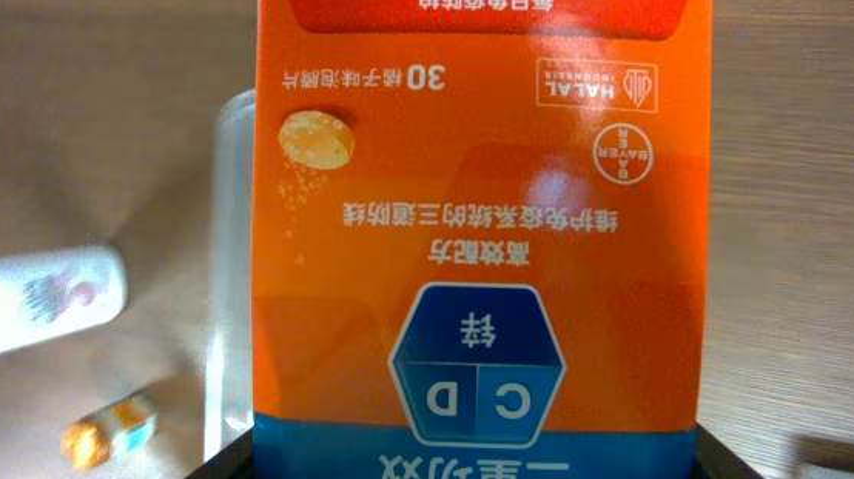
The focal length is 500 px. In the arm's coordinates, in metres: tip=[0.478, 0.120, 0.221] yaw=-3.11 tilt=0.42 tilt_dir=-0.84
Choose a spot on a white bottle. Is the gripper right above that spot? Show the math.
White bottle: pixel (39, 296)
Where the gripper would land: (449, 432)
Gap right in the picture ≈ -0.347 m
Gap up in the picture ≈ -0.027 m (measured in the arm's xy plane; from this camera angle, the point appears above the landing spot)
Picture right, in the arm's axes = (cos(yaw), sin(yaw)) = (cos(-3.11), sin(-3.11)) = (-1.000, -0.032)
Picture up, in the arm's axes = (-sin(yaw), cos(yaw)) = (0.032, -1.000)
Move = gap right · picture right + gap up · picture up = -0.347 · (-1.000, -0.032) + (-0.027) · (0.032, -1.000) = (0.346, 0.038) m
New position = tip + move = (0.478, 0.120) + (0.346, 0.038) = (0.824, 0.158) m
Distance to move = √(0.346² + 0.038²) = 0.348 m
Lined up (within 0.02 m)? 0.348 ≥ 0.02, so no
